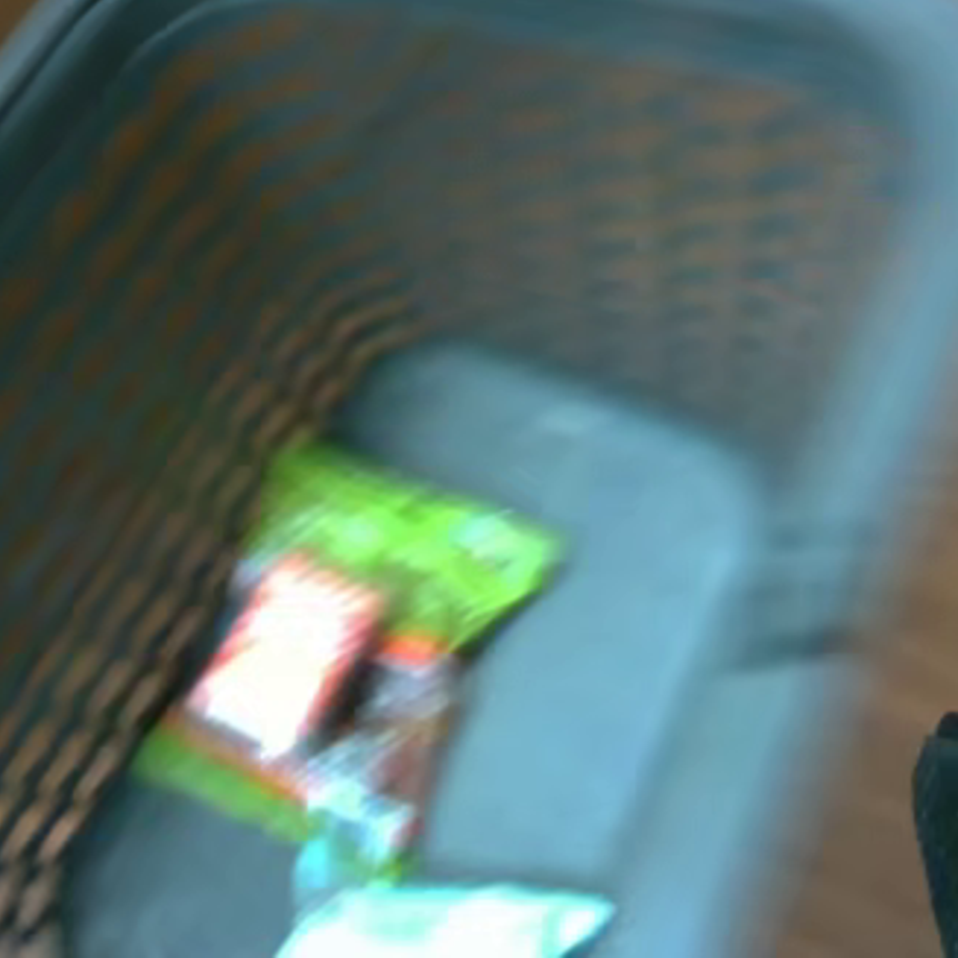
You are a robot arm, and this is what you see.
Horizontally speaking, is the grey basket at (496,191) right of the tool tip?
yes

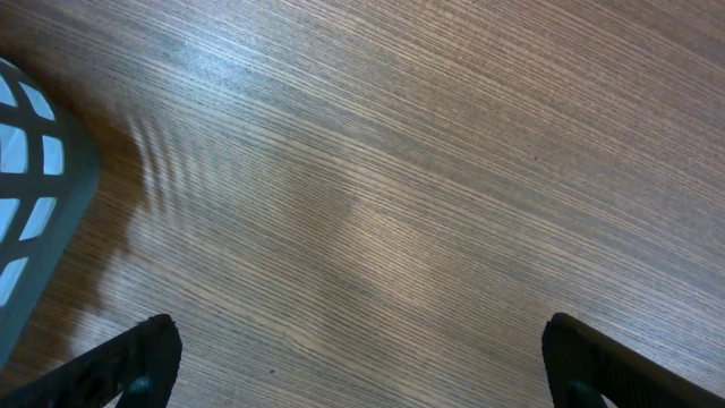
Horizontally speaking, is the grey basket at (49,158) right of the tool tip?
no

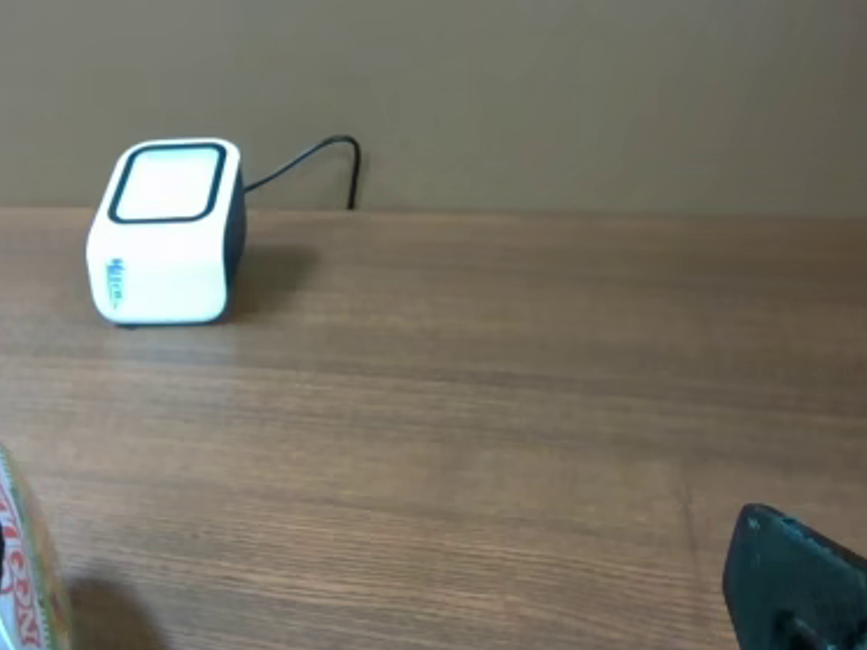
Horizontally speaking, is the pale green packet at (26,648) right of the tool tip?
no

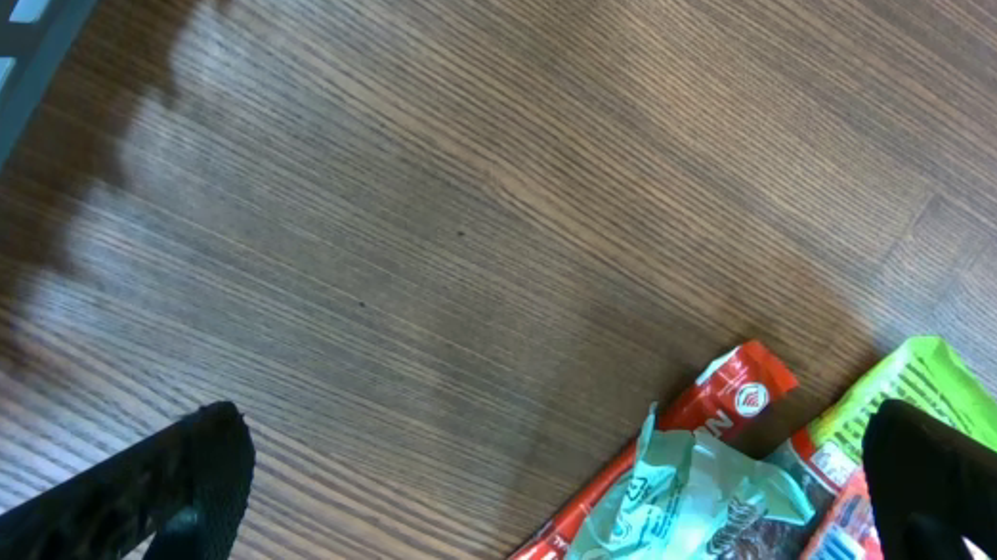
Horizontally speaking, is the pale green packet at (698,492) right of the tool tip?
yes

